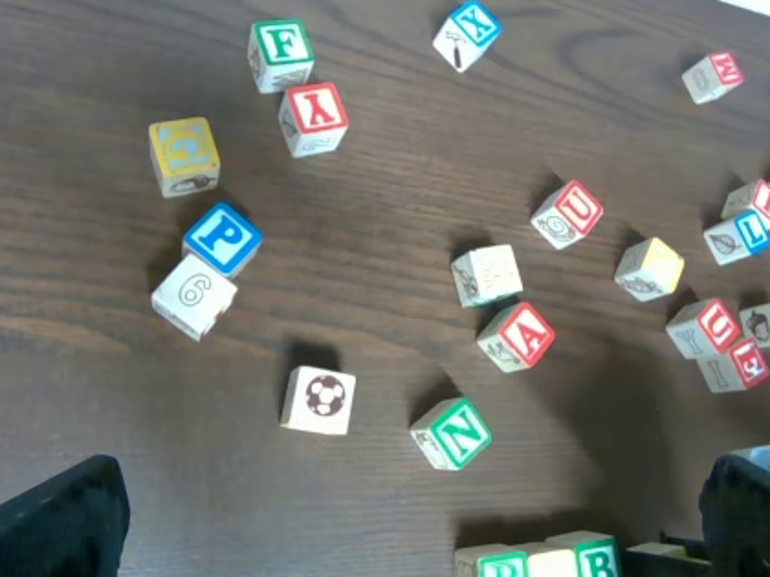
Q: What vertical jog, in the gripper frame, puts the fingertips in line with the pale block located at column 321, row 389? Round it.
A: 11 centimeters down.
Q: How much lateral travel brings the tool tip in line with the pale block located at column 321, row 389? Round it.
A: 4 centimeters left.
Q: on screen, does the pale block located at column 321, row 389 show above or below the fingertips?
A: Above.
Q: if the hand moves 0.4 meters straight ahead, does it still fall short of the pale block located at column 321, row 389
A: No.
